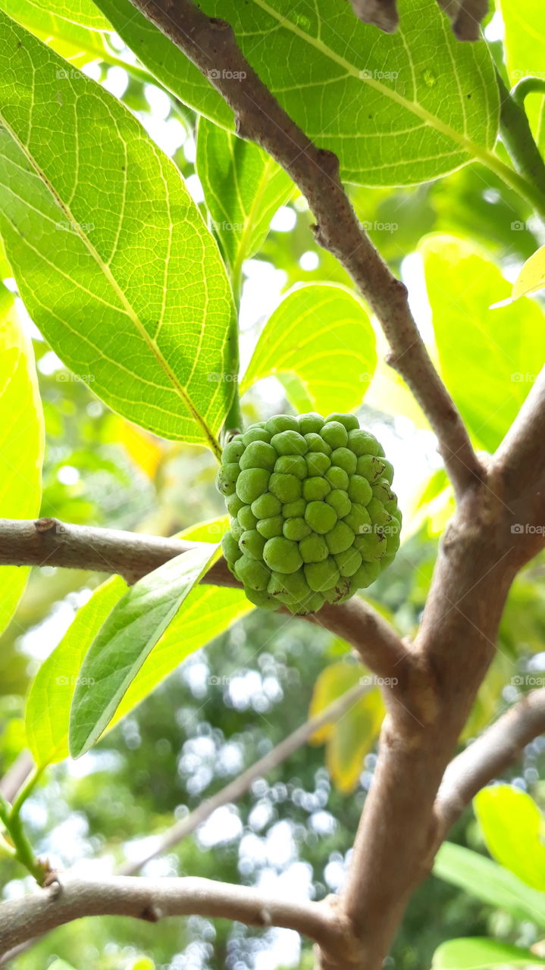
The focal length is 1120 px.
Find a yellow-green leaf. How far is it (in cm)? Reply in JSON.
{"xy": [317, 347], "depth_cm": 32.4}
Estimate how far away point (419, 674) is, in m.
0.296
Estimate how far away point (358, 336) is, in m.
0.331
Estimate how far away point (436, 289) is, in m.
0.365
